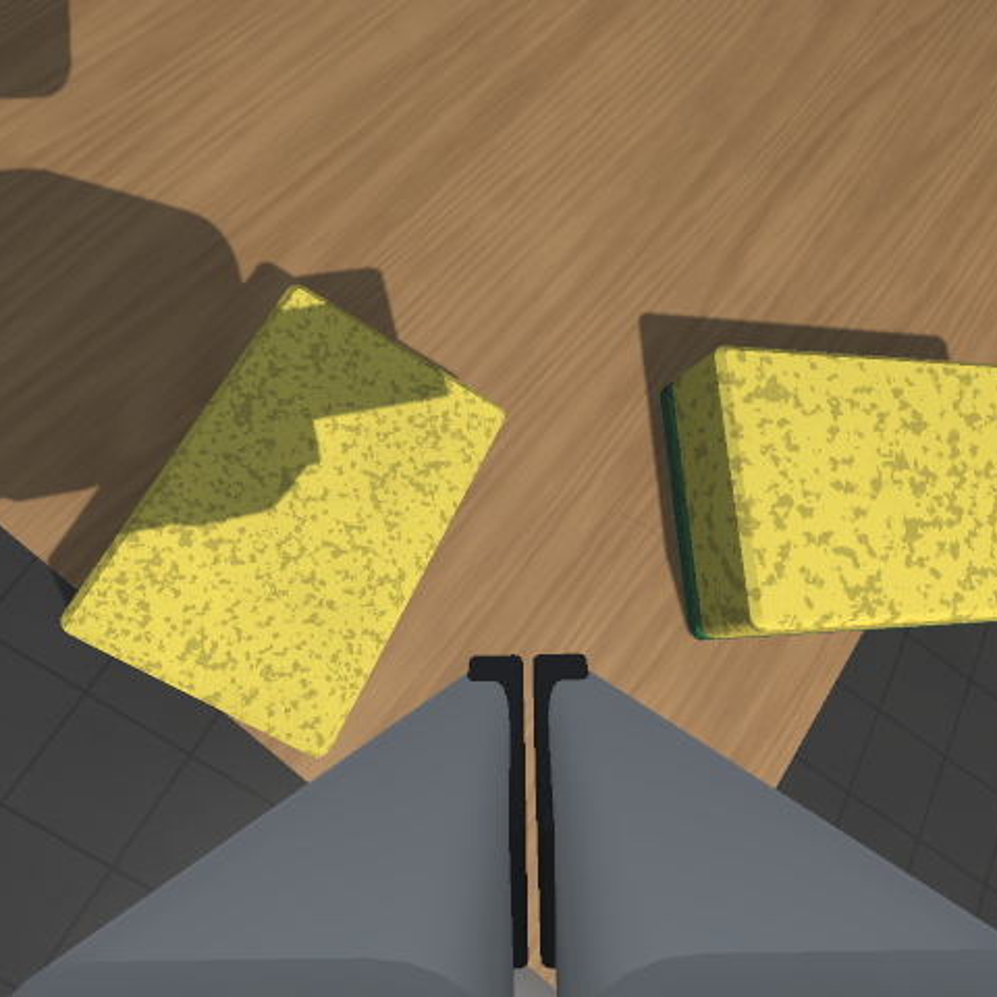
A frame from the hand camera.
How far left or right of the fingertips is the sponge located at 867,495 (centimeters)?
right 8.9cm
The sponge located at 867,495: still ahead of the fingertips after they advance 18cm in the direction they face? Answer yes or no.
no
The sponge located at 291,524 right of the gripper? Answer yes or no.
no
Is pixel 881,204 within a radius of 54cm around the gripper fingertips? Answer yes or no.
yes
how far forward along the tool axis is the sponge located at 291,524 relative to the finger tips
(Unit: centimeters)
8.1cm
